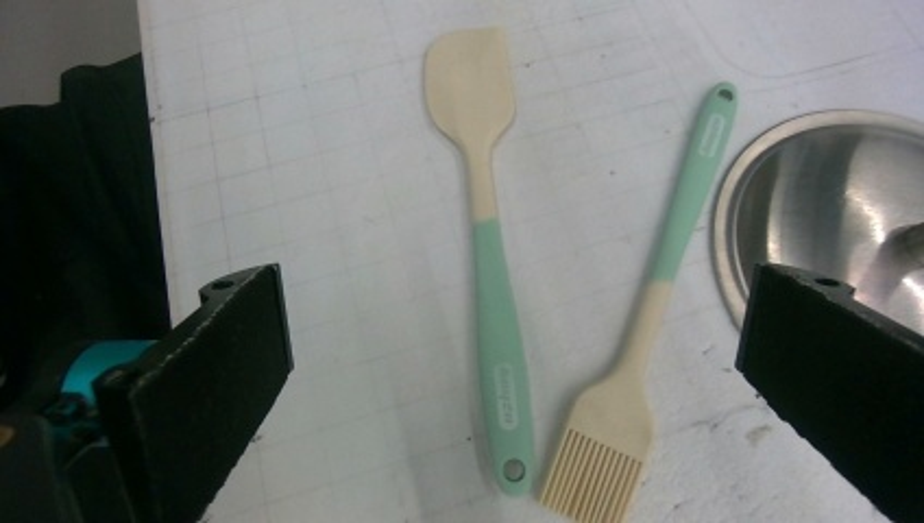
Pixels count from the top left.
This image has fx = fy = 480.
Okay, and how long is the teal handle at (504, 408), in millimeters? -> 107 mm.
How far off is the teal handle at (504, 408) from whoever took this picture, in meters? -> 0.18 m.
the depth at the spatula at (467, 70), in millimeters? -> 231 mm.
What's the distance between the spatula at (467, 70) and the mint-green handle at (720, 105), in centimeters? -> 12 cm.
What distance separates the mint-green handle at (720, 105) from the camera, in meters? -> 0.22 m.
